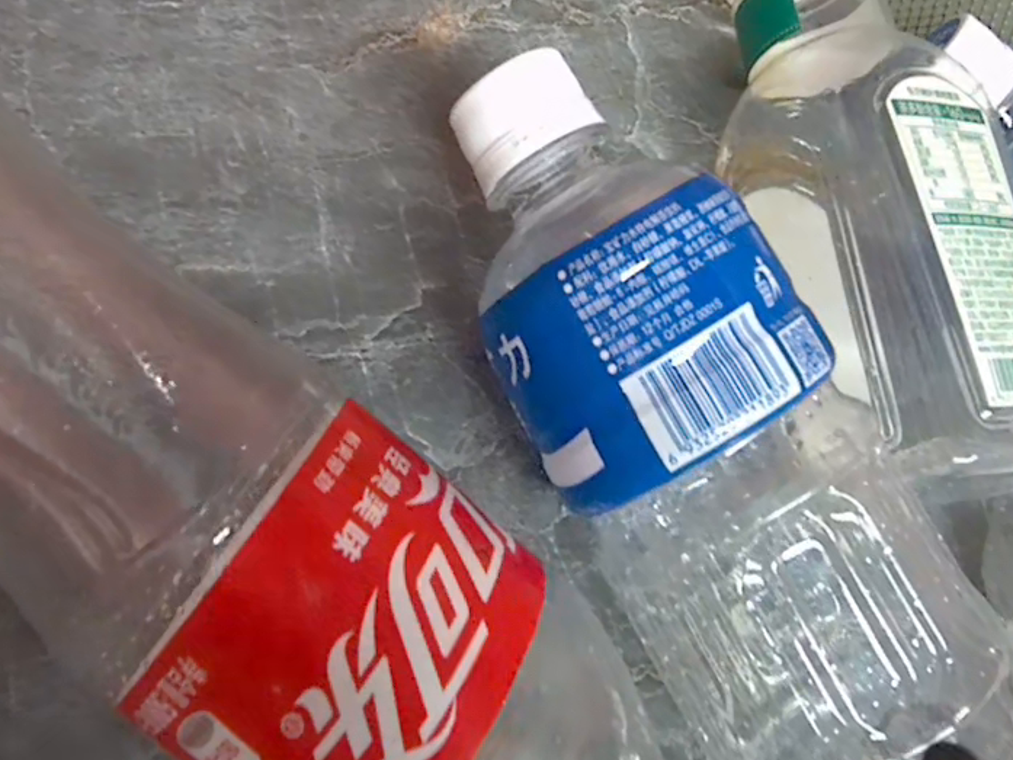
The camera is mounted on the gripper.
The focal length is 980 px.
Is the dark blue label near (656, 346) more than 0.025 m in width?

yep

